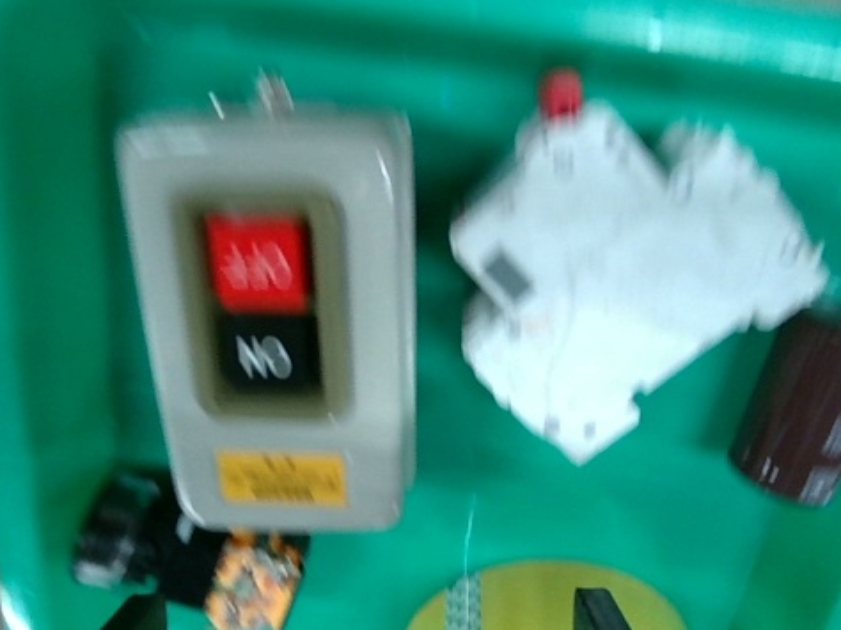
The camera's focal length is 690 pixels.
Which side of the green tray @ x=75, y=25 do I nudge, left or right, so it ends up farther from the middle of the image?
Right
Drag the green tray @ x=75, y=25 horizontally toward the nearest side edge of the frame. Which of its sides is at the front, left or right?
Left
